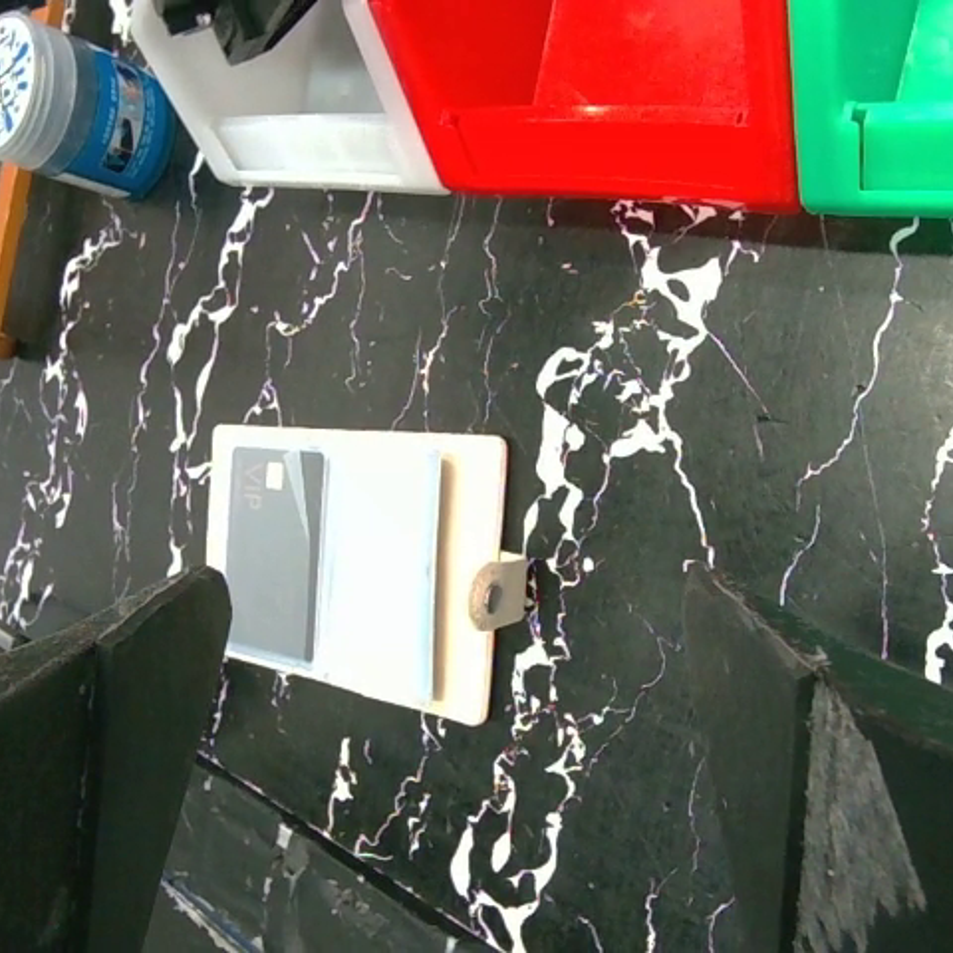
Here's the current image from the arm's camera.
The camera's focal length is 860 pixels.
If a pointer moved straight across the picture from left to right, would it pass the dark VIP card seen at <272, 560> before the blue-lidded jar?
no
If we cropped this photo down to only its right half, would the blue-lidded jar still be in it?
no
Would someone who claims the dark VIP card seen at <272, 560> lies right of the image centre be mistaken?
yes
